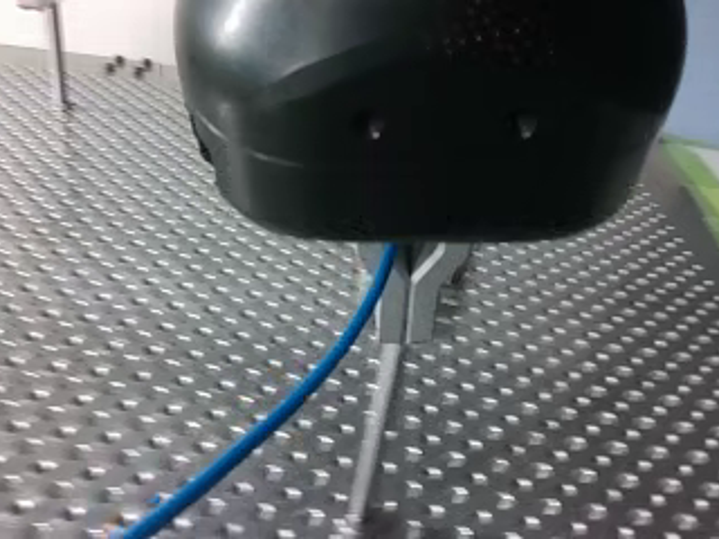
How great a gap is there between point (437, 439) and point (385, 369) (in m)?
0.11

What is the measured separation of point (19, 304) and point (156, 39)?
0.49 meters

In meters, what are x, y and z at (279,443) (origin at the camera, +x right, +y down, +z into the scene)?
(-0.036, 0.078, 0.304)

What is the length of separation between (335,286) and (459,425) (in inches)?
4.98

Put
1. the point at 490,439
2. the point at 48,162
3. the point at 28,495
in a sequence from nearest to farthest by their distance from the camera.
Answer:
the point at 28,495 → the point at 490,439 → the point at 48,162

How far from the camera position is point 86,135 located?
22.01 inches

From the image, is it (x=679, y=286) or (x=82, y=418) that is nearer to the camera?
(x=82, y=418)

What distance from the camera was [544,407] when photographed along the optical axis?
34.4 centimetres

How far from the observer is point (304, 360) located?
0.35 metres

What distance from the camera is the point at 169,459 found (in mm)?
286

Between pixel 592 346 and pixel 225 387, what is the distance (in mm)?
209

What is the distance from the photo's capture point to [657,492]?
304 mm

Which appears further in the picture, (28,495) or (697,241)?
(697,241)

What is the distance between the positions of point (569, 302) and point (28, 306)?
316mm

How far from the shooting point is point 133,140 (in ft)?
1.85

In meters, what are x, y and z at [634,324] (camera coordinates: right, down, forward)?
(0.169, 0.034, 0.419)

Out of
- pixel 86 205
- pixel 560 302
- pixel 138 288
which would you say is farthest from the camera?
pixel 86 205

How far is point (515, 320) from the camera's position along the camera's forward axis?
0.41 m

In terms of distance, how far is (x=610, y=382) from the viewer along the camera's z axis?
0.37m

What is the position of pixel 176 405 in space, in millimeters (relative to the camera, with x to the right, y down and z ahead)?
(-85, 63, 314)

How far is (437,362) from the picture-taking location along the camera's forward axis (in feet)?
1.19

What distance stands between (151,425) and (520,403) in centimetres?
17.9

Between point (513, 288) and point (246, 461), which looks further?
point (513, 288)
